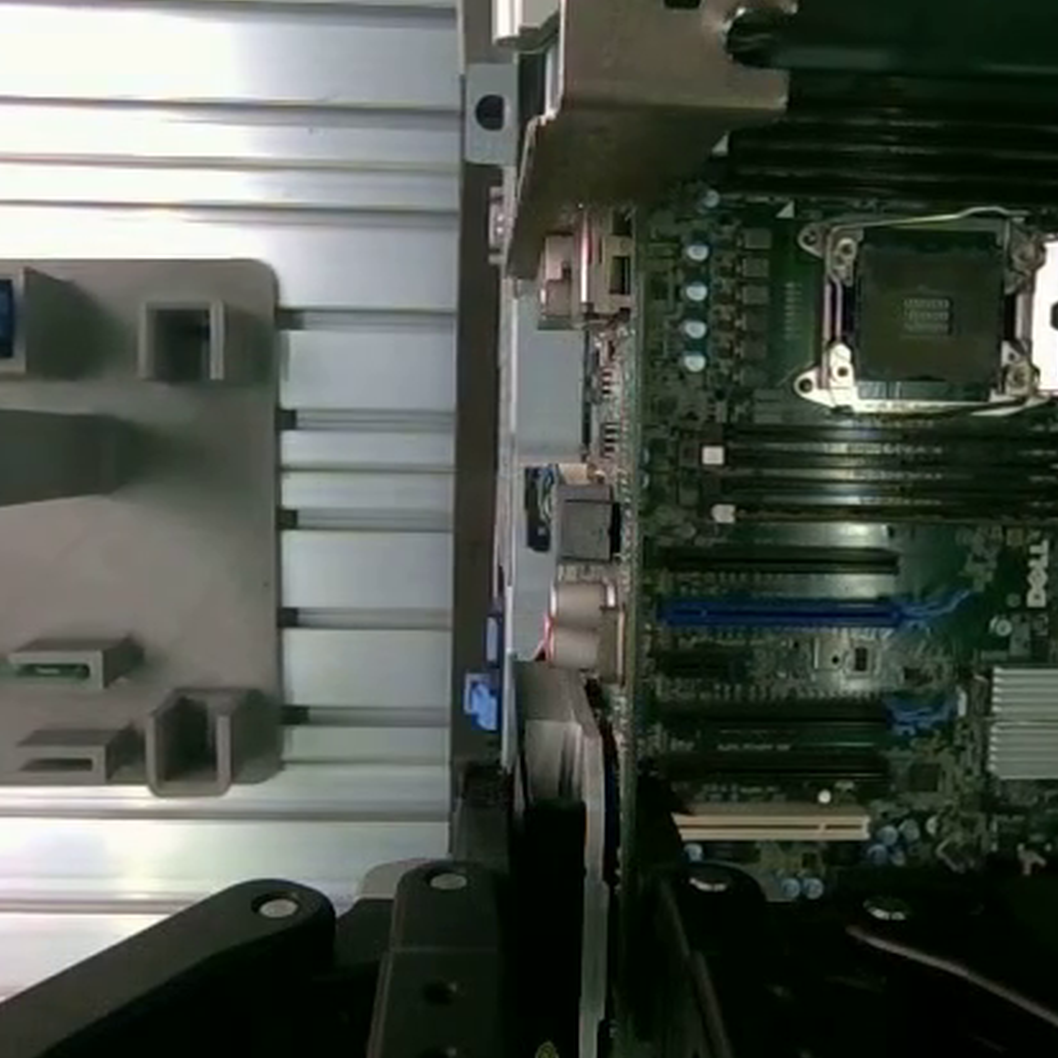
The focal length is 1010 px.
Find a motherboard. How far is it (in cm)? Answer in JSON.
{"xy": [931, 413], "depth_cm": 37.2}
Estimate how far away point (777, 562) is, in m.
0.389
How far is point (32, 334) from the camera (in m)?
0.356
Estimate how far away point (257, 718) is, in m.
0.396
